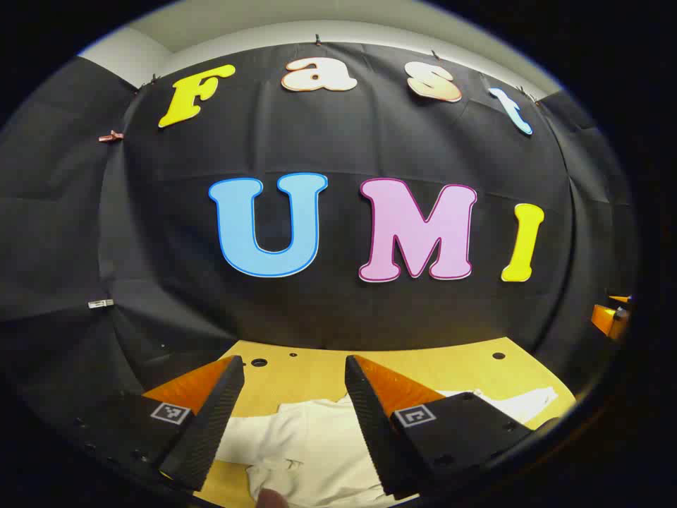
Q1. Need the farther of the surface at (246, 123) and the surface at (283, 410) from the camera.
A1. the surface at (246, 123)

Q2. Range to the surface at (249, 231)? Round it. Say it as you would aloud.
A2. fifty-eight centimetres

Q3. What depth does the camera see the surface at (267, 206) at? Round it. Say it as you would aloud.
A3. fifty-seven centimetres

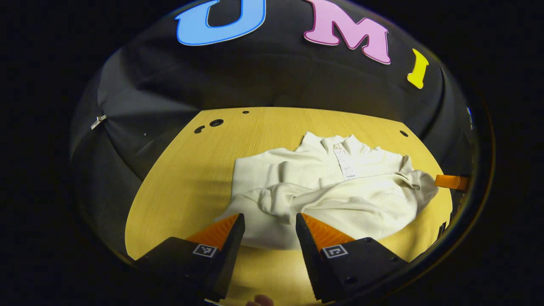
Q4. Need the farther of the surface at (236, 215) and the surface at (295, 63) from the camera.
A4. the surface at (295, 63)

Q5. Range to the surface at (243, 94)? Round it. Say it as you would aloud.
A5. forty-eight centimetres

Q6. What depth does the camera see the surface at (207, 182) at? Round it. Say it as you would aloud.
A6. twenty-seven centimetres

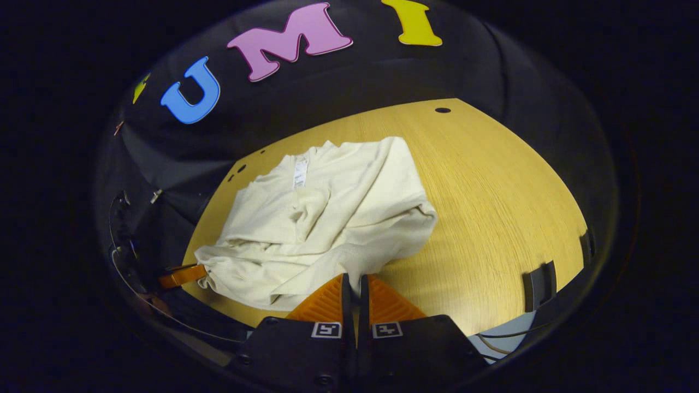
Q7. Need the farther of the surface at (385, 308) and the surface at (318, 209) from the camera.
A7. the surface at (318, 209)

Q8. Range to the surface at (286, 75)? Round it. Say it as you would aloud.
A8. forty centimetres

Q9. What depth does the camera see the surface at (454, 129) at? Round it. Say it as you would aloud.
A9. thirty-eight centimetres

